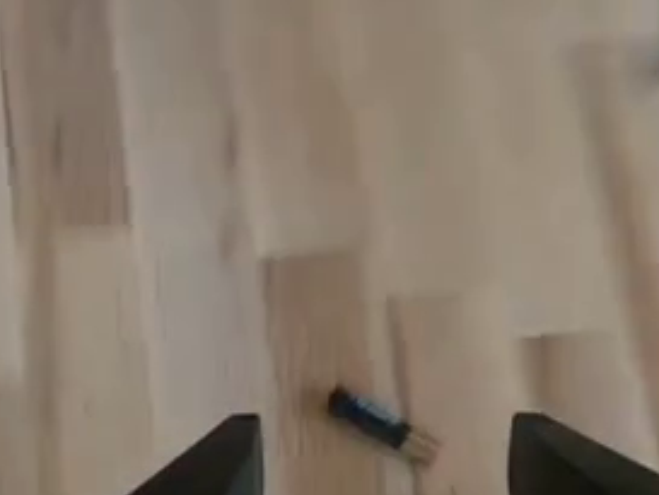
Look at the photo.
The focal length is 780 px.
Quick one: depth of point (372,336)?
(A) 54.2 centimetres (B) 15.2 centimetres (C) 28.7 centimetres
C
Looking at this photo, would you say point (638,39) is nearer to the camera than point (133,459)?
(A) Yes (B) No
B
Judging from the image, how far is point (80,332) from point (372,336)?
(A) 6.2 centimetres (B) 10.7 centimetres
B
